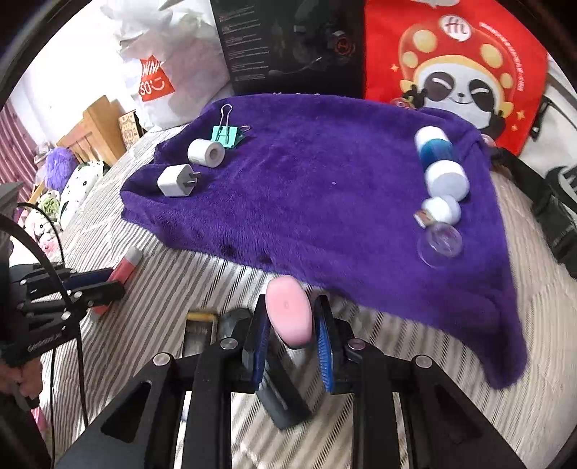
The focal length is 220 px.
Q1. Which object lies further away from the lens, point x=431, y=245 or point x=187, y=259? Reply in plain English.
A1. Point x=187, y=259.

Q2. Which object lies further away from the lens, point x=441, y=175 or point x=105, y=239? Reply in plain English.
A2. Point x=105, y=239.

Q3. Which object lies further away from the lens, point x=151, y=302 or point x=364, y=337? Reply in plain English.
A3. Point x=151, y=302.

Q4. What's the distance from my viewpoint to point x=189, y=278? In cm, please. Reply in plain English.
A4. Around 15.4 centimetres.

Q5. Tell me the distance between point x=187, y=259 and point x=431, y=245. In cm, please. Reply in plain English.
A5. Looks like 17.7 centimetres.

